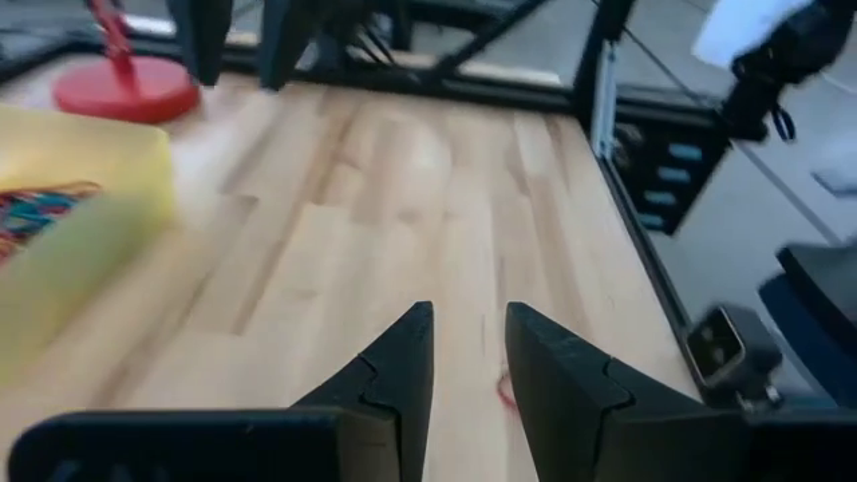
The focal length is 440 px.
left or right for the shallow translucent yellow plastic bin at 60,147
left
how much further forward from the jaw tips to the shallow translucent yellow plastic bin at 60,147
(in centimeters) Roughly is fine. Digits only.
29
